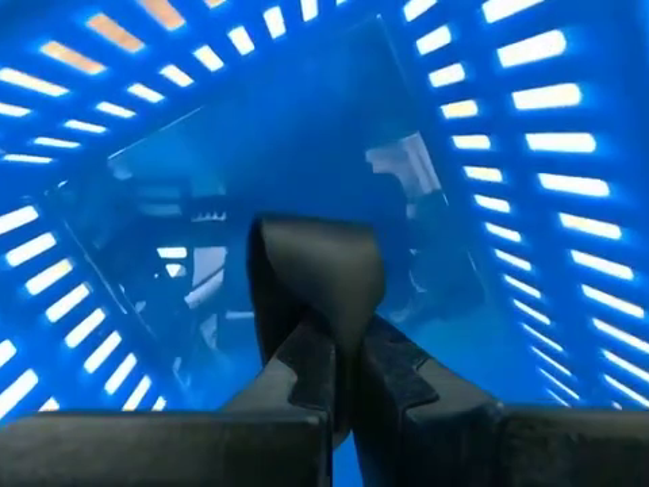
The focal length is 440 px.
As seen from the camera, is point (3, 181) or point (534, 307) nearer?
point (3, 181)

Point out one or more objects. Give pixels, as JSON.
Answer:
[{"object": "black rubber band", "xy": [315, 264]}]

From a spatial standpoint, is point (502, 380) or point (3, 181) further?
point (502, 380)

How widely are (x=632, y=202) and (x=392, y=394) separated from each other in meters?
0.044

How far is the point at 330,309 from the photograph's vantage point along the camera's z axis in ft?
0.311

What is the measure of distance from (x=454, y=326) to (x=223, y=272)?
0.204 ft

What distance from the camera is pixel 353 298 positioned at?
0.309ft

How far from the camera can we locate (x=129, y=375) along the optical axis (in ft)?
0.349

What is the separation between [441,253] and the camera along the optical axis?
0.111 metres

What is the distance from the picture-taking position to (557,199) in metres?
0.079

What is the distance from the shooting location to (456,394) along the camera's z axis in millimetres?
64

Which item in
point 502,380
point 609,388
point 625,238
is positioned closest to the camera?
point 625,238

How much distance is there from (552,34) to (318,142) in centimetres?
5.1

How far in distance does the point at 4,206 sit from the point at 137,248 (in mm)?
30

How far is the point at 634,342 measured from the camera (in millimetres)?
80

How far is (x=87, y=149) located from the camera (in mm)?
92

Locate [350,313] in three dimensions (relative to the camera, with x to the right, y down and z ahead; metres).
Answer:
(0.005, 0.015, 0.094)

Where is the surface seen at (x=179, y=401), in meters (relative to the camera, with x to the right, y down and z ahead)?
(-0.040, 0.043, 0.117)
